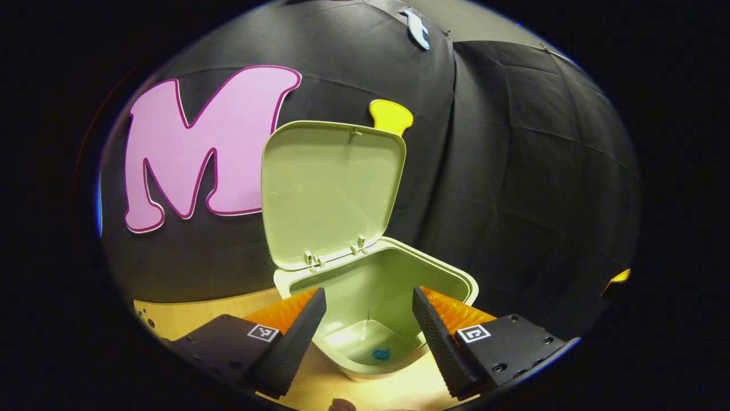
[request] Which of these is closer to the viewer: the surface at <254, 133> or the surface at <402, 215>?
[reply] The surface at <254, 133>
[request] Compare the surface at <260, 303> with the surface at <451, 164>: which one is closer to the camera?
[reply] The surface at <260, 303>
[request] Is the surface at <494, 117> more than 30 cm from where the picture was taken? True or false?
[reply] True
[request] What's the distance to the surface at <217, 228> from the camera position?
[reply] ~23.7 cm
[request] At what distance from the camera does the surface at <317, 242> appear?
[reply] ~20.6 cm
